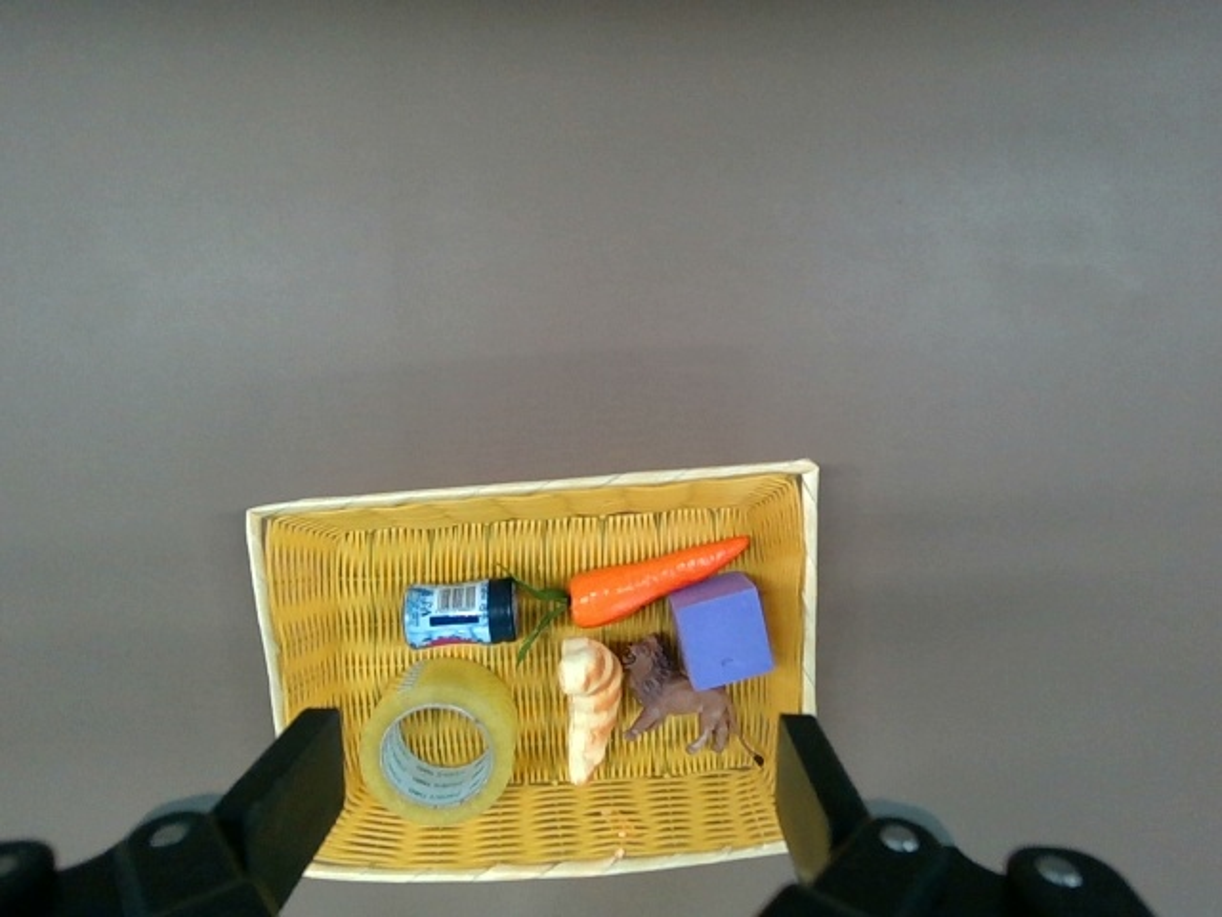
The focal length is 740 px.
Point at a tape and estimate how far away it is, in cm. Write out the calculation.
Location: (430, 793)
Opposite edges: (405, 817), (480, 667)
Span in the image = sqrt((480 - 405)**2 + (817 - 667)**2) = 168 px
True span ~ 11.9 cm
Distance from the camera = focal length * true span / span in the image = 740 * 11.9 / 168 = 52.4 cm
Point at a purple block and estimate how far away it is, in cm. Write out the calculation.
Location: (718, 616)
Opposite edges: (709, 579), (733, 681)
Span in the image = sqrt((733 - 709)**2 + (681 - 579)**2) = 105 px
True span ~ 7.3 cm
Distance from the camera = focal length * true span / span in the image = 740 * 7.3 / 105 = 51.4 cm
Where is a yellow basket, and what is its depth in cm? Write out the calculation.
Location: (333, 562)
Opposite edges: (271, 702), (813, 658)
Span in the image = sqrt((813 - 271)**2 + (702 - 658)**2) = 544 px
True span ~ 38.3 cm
Distance from the camera = focal length * true span / span in the image = 740 * 38.3 / 544 = 52.1 cm
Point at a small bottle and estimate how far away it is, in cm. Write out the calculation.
Location: (464, 612)
Opposite edges: (403, 619), (515, 609)
Span in the image = sqrt((515 - 403)**2 + (619 - 609)**2) = 112 px
True span ~ 7.9 cm
Distance from the camera = focal length * true span / span in the image = 740 * 7.9 / 112 = 52.2 cm
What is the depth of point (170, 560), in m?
0.559
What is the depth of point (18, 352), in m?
0.535
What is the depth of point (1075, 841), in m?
0.611
